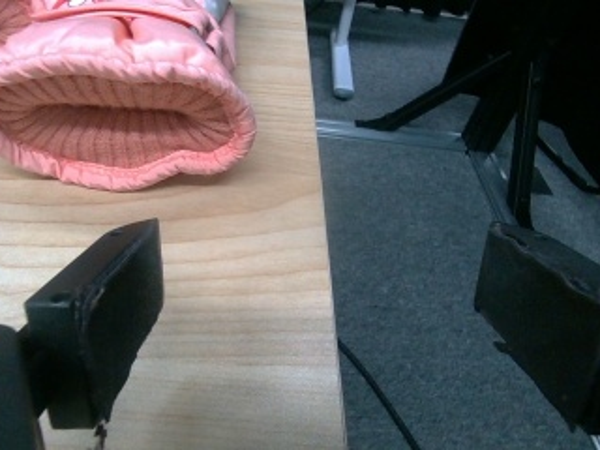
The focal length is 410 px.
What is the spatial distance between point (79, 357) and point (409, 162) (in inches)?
47.12

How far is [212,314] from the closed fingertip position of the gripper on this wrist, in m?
0.041

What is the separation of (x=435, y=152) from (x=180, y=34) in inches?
47.14

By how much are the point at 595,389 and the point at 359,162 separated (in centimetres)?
111.3

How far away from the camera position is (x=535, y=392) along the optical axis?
0.776 metres

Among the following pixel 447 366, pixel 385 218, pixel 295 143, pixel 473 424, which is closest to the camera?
pixel 295 143

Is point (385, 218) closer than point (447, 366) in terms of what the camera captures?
No

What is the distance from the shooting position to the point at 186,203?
15.9 centimetres

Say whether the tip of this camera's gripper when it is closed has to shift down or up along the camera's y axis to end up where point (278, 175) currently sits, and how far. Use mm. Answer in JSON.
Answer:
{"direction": "up", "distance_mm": 28}

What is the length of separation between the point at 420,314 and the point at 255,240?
77.0 cm

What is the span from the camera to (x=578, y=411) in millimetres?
69

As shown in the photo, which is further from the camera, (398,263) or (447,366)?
(398,263)

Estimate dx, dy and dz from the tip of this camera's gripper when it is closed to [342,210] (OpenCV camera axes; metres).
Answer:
(0.100, -0.041, 0.903)

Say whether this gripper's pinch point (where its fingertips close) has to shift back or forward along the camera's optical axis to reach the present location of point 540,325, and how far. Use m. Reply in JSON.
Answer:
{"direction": "back", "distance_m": 0.036}

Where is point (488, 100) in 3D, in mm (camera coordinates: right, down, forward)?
(537, -357, 1189)

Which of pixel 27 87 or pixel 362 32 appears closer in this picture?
pixel 27 87

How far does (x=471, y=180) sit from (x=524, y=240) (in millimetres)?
1181

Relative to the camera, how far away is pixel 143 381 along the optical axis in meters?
0.112

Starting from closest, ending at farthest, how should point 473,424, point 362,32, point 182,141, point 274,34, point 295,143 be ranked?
point 182,141 < point 295,143 < point 274,34 < point 473,424 < point 362,32

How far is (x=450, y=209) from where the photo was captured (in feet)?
3.543

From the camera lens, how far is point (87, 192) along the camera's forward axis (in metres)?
0.155

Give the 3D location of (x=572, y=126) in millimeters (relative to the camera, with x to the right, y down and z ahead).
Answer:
(776, -281, 1196)

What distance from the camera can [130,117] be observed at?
0.144 m

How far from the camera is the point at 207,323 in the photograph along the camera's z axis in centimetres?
12.7

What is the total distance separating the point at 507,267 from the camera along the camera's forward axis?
8.6 cm

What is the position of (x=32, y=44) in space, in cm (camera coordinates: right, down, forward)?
(-8.3, -5.6, 12.2)

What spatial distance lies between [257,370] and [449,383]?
0.744 meters
